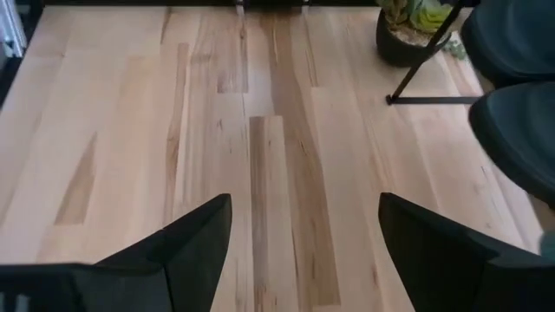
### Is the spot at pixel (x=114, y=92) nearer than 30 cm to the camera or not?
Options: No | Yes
No

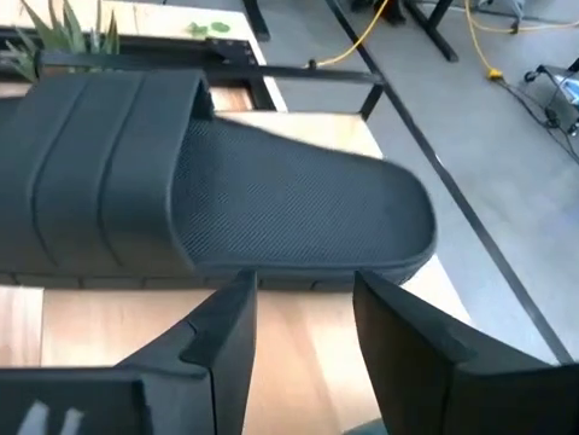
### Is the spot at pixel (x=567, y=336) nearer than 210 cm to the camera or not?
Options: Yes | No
Yes

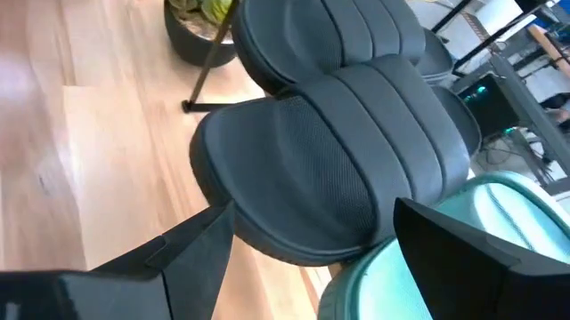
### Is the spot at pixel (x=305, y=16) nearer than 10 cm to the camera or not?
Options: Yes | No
No

